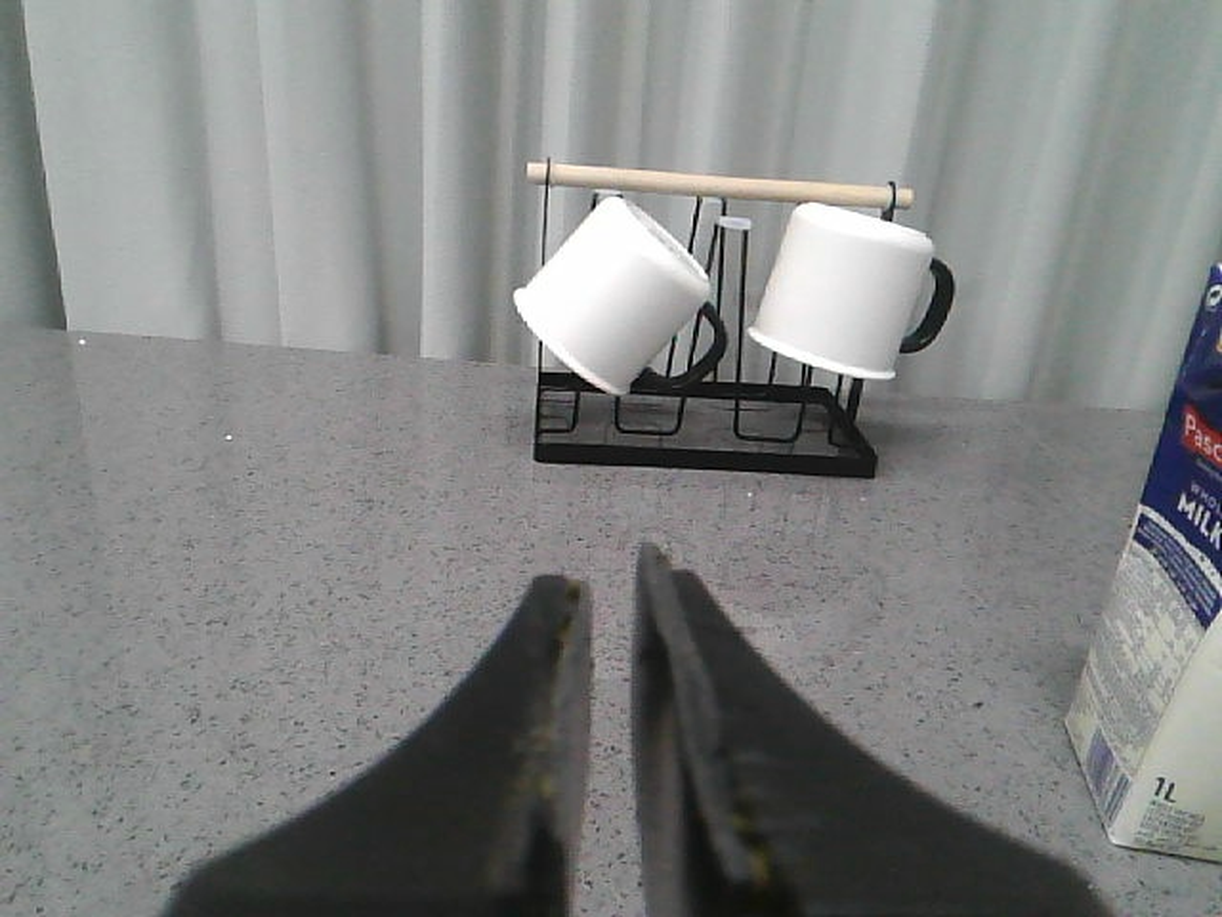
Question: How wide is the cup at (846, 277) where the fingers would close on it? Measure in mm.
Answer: Roughly 89 millimetres.

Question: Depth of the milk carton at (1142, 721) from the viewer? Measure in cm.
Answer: About 34.6 centimetres.

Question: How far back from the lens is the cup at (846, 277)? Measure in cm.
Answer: About 53.7 centimetres from the camera.

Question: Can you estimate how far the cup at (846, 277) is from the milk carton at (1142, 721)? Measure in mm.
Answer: Roughly 277 millimetres in a straight line.

